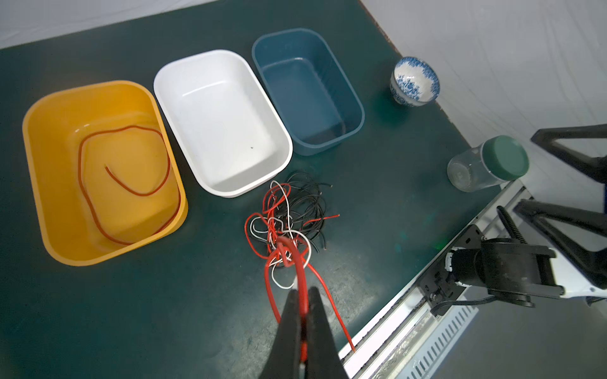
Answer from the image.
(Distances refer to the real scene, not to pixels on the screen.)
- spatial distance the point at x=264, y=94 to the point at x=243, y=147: 10.0 centimeters
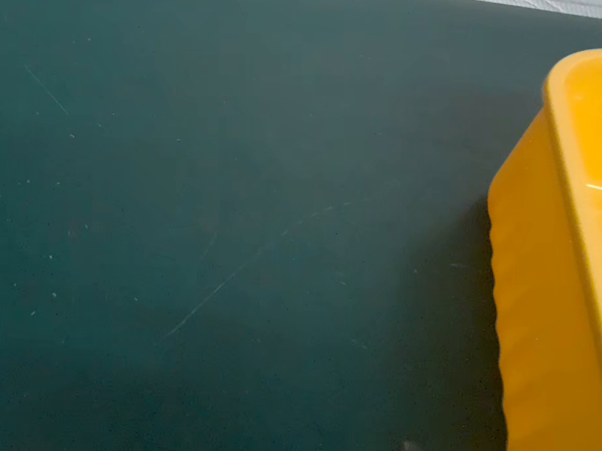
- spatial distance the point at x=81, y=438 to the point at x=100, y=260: 7.0 centimeters
